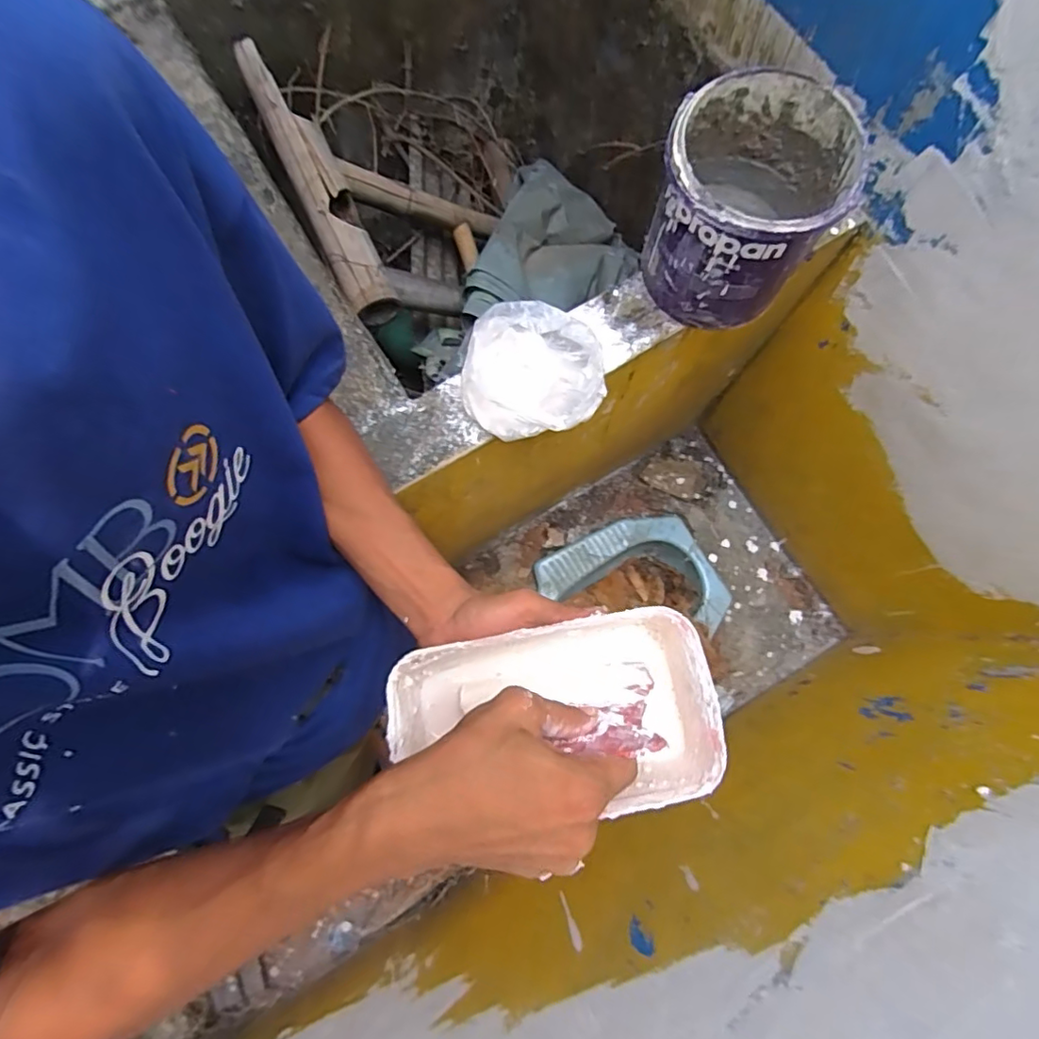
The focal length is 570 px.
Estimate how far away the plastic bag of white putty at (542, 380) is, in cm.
64.8
